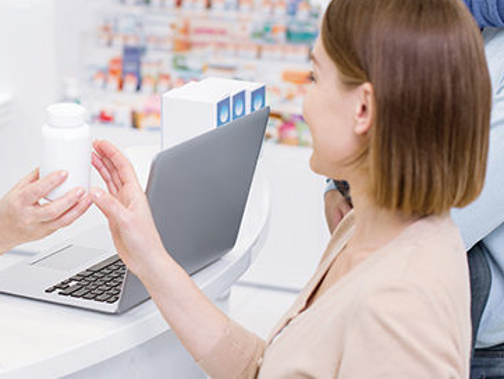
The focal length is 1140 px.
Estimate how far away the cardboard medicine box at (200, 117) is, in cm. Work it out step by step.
Edge pixels: (160, 129), (232, 99)
Actual span ≈ 14.7 cm
Span in the image = √((232 - 160)² + (129 - 99)²) = 78 px
Depth = focal length × actual span / span in the image = 1140 × 14.7 / 78 = 214.8 cm
